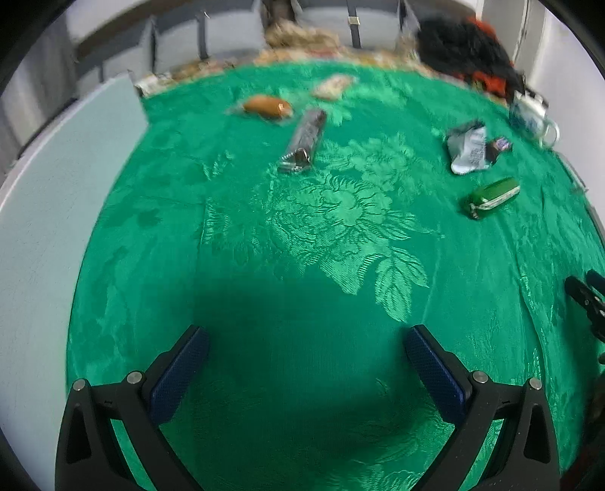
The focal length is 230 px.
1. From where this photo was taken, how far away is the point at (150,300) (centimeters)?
12.0 centimeters.
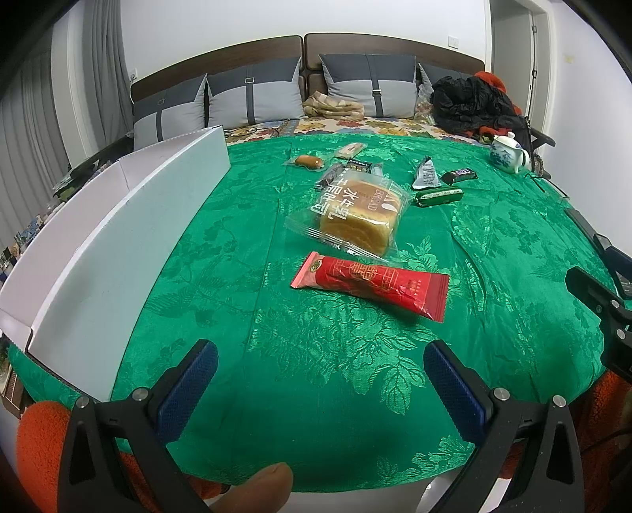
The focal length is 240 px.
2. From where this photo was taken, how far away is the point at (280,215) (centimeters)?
31.6 centimeters.
